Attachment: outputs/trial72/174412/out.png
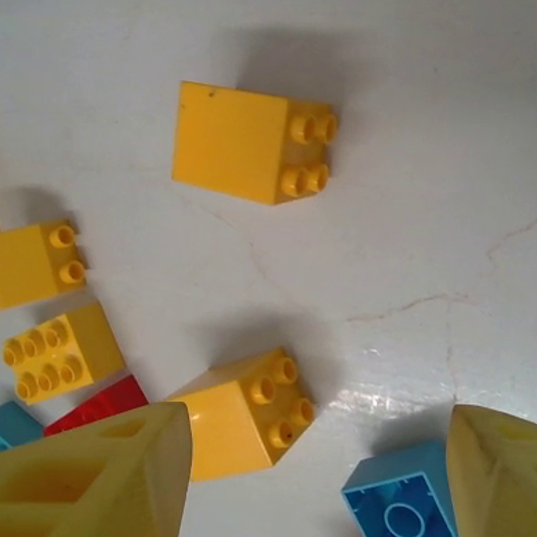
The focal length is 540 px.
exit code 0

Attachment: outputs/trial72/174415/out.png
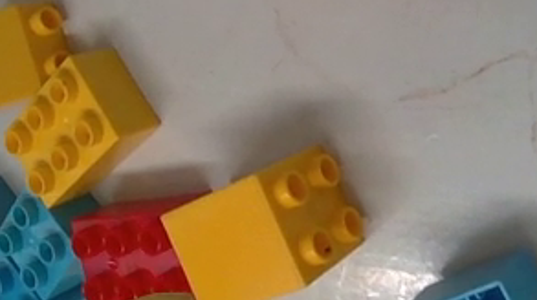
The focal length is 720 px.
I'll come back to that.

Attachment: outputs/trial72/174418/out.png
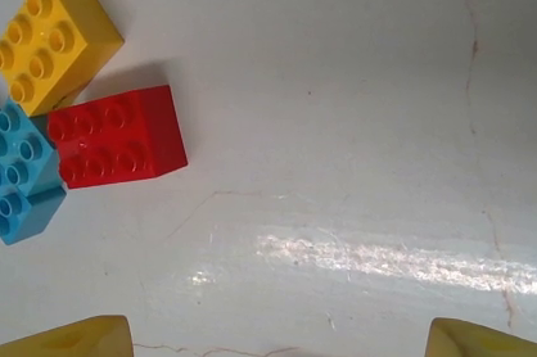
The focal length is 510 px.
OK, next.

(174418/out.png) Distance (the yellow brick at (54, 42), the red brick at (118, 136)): 4.3 centimeters
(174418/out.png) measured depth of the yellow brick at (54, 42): 18.4 centimeters
